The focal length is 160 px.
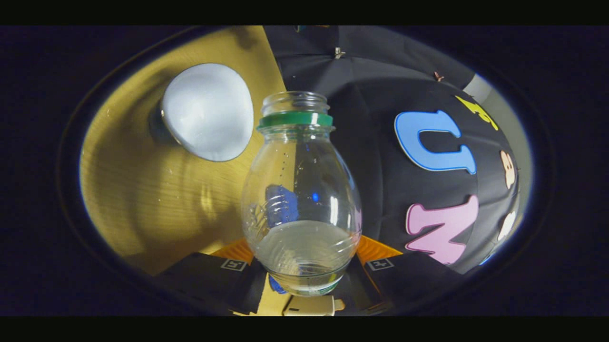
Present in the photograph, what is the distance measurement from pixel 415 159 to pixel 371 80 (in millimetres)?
303

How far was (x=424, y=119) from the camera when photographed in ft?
1.059

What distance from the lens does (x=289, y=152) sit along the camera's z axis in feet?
0.230

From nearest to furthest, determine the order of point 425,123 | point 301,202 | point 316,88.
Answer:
point 301,202 → point 425,123 → point 316,88

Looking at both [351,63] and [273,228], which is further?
[351,63]

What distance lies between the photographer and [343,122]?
0.426 metres

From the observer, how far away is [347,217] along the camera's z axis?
7.2cm

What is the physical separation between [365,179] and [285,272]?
383mm

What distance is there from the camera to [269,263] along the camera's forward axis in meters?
0.072

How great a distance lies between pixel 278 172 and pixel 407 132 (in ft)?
1.486

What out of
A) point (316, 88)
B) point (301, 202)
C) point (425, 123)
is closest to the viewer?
point (301, 202)

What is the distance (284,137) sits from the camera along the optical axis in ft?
0.231

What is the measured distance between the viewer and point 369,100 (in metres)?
0.375

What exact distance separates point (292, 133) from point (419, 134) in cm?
45.9

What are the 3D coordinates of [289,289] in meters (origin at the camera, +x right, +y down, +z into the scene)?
(-0.011, 0.094, 0.080)

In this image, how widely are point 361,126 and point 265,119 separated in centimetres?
41.6

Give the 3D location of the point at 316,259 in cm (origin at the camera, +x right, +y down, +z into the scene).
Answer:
(0.6, 5.1, 6.9)

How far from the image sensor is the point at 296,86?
1.413 feet

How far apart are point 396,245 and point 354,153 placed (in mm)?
336

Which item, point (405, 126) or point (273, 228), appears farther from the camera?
point (405, 126)

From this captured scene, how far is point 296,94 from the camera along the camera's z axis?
65 mm

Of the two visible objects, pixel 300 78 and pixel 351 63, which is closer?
pixel 351 63

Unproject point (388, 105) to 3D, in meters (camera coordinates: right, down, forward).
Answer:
(0.249, -0.236, 0.362)
